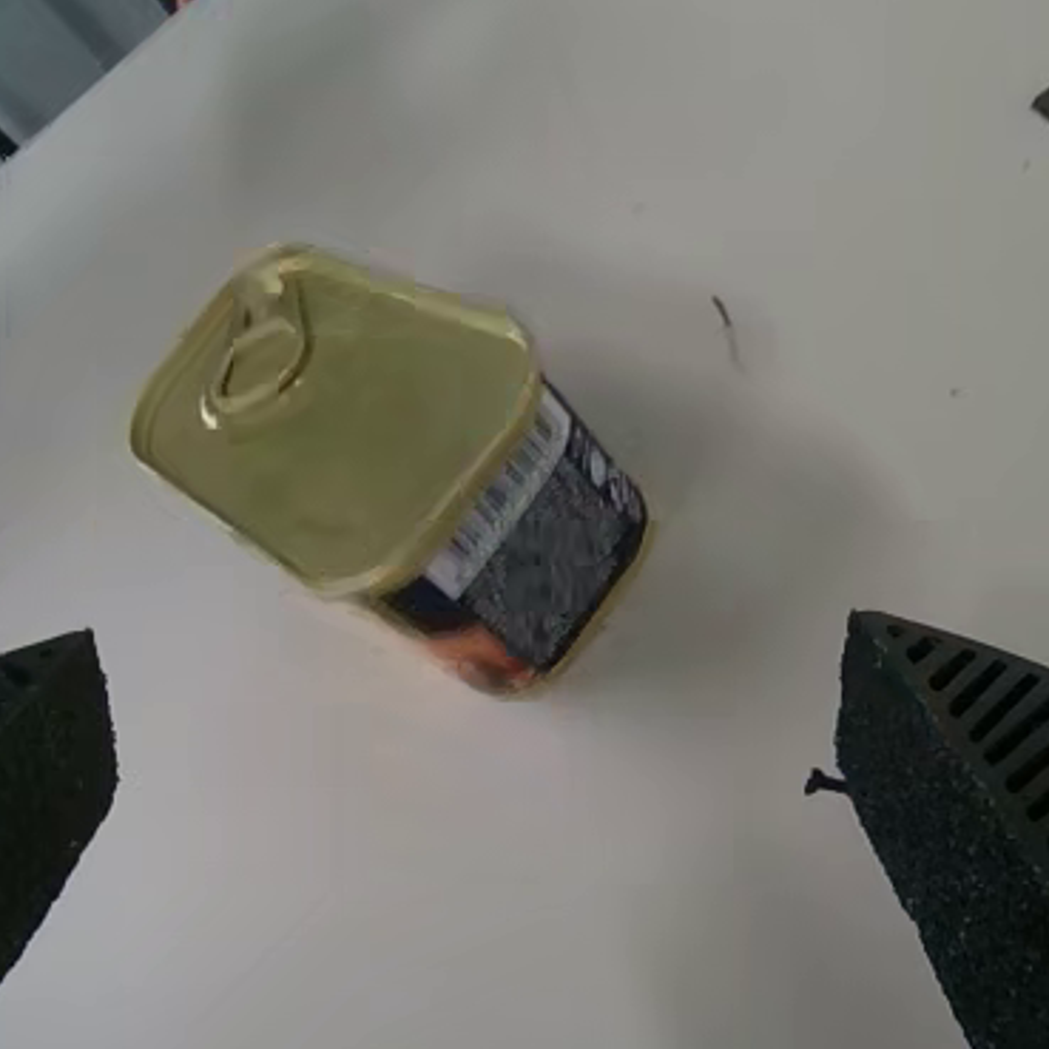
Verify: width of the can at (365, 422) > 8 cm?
nope
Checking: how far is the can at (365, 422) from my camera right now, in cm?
19.8 cm
